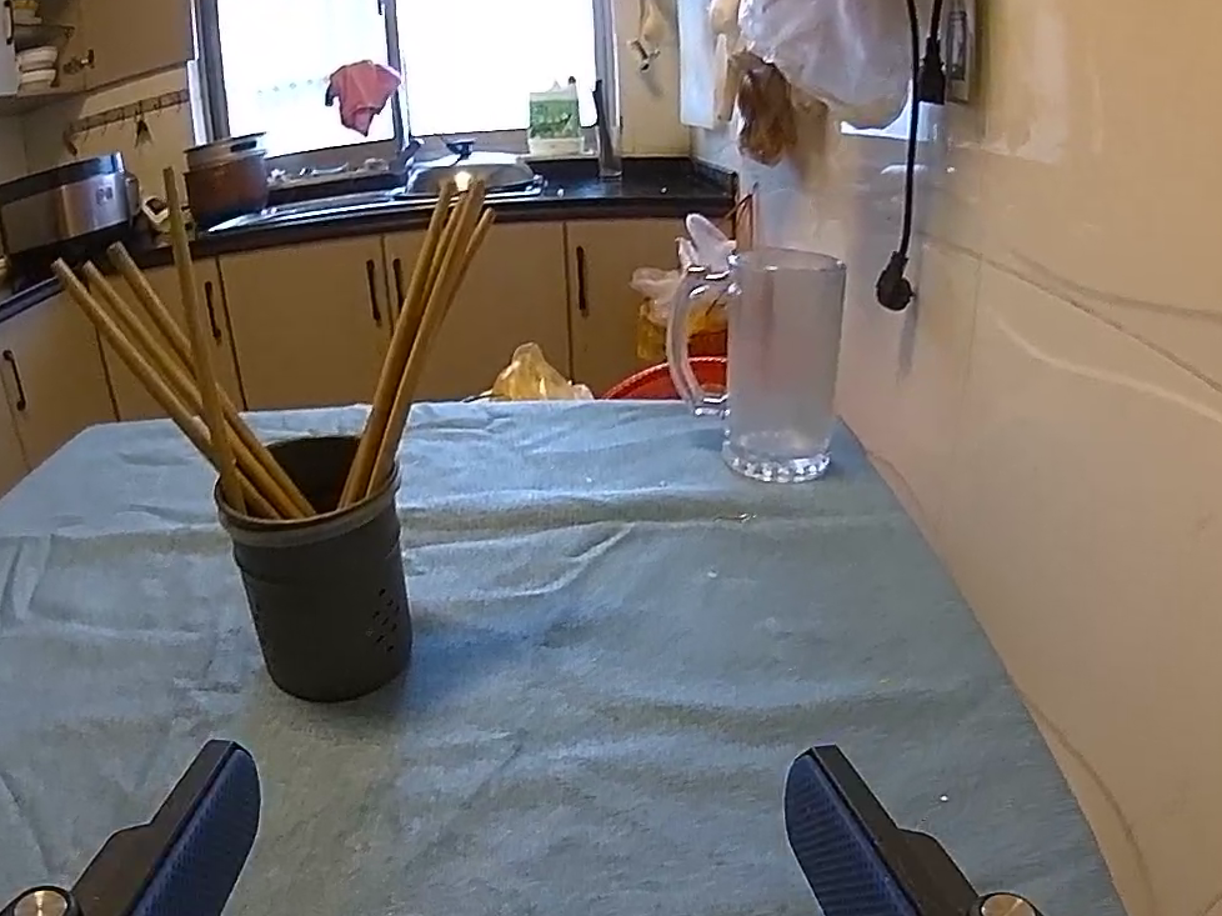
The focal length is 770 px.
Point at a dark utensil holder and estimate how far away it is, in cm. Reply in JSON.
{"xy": [322, 584], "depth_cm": 30.8}
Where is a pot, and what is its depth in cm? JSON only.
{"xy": [225, 171], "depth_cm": 166.3}
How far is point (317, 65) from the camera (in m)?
1.797
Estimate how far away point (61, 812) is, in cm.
27.8
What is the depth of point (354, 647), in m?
0.332
